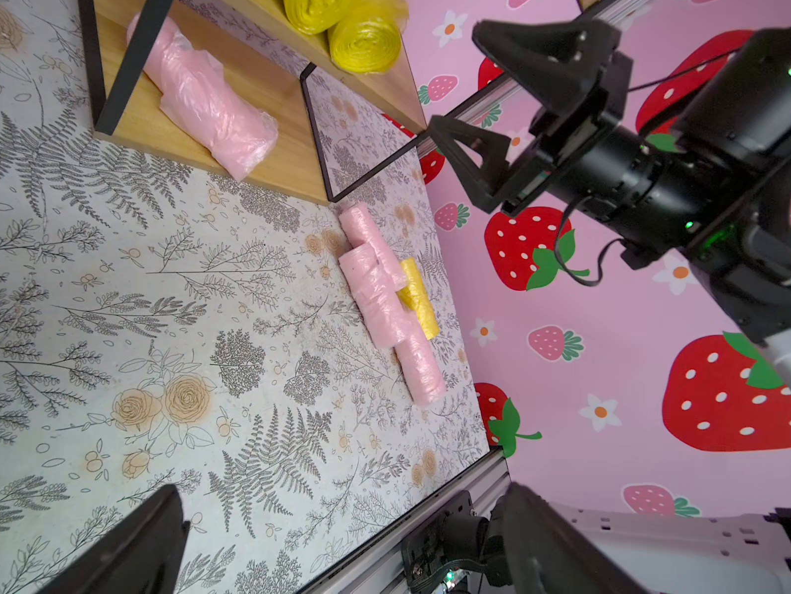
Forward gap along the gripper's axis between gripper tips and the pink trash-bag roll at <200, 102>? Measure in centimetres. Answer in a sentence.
The axial distance from the jaws to the pink trash-bag roll at <200, 102> is 29.6 centimeters.
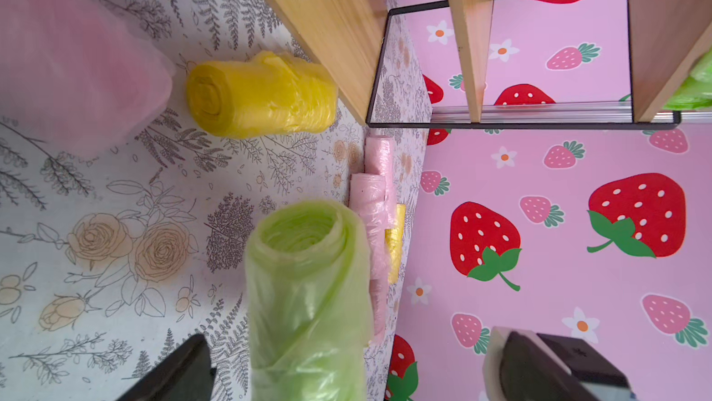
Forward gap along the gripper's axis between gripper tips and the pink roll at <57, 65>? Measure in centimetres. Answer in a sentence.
The axial distance from the jaws to the pink roll at <57, 65> is 6.4 centimeters.
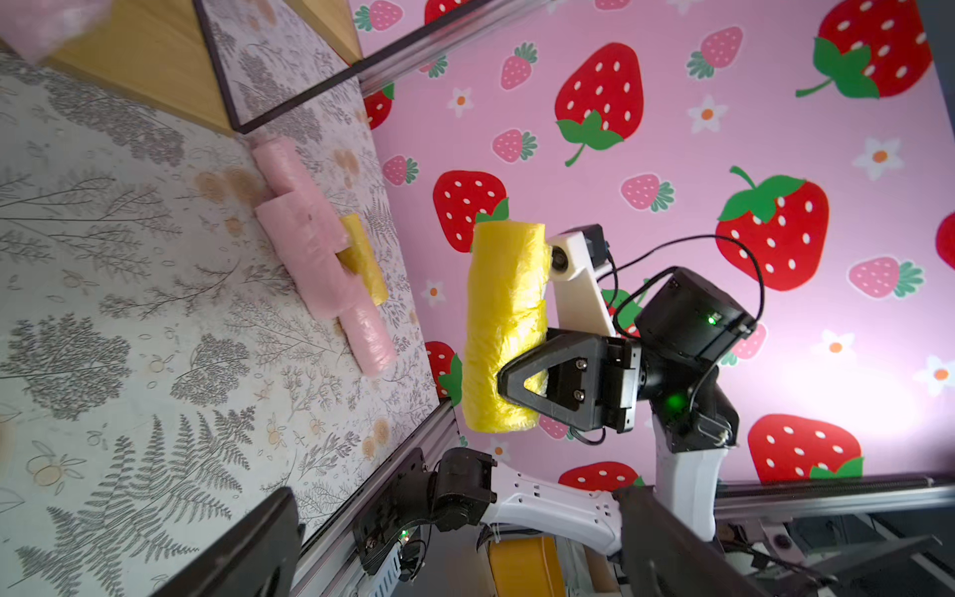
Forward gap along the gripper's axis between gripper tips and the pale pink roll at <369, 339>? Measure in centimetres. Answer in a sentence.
The axial distance from the jaws to the pale pink roll at <369, 339> is 33.9 centimeters.
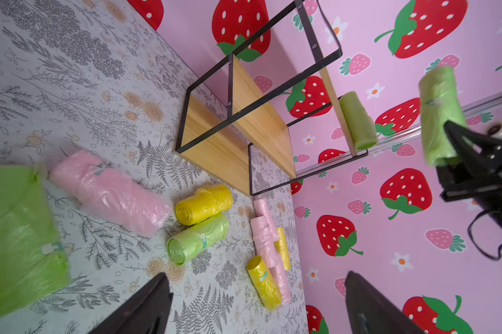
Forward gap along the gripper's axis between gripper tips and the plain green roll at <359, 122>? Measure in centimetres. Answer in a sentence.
The axial distance from the jaws to the plain green roll at <359, 122> is 36.4 centimeters.
